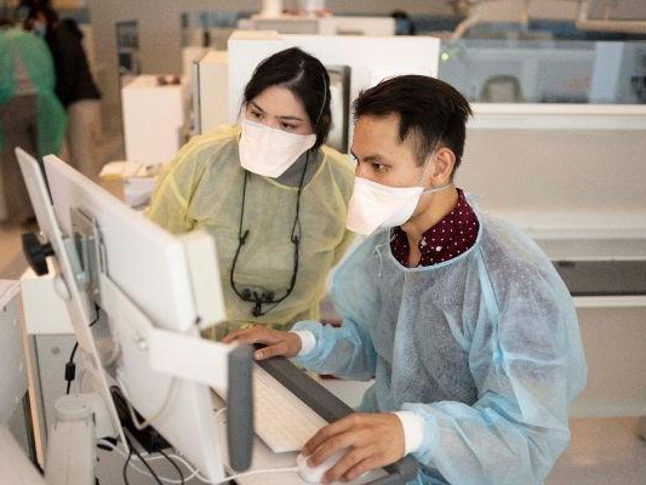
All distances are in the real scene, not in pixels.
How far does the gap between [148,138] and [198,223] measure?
207 cm

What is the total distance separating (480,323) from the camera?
3.39ft

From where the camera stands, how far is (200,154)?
1.51 m

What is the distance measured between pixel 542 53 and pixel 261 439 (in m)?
1.93

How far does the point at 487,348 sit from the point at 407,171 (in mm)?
297

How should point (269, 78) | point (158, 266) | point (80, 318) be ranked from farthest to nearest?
1. point (269, 78)
2. point (80, 318)
3. point (158, 266)

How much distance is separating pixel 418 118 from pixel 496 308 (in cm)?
31

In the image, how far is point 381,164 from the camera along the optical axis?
1.09 m

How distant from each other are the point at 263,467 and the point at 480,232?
1.60 ft

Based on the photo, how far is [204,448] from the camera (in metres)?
0.68

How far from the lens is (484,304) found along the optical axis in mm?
1028

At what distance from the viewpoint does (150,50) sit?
7.20 meters

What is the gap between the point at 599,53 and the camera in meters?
2.41

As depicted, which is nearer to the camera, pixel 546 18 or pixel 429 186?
pixel 429 186

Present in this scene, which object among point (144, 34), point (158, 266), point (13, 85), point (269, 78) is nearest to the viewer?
point (158, 266)

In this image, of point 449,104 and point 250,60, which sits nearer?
point 449,104

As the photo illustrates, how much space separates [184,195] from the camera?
1508 mm

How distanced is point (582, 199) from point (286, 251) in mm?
1391

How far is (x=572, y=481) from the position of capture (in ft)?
7.11

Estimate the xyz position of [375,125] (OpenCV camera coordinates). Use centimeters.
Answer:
(8, -18, 106)

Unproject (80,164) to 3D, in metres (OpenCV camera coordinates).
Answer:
(-1.73, -0.56, 4.86)

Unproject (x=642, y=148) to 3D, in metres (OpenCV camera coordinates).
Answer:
(1.12, -0.33, 2.43)

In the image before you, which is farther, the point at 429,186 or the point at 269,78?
the point at 269,78
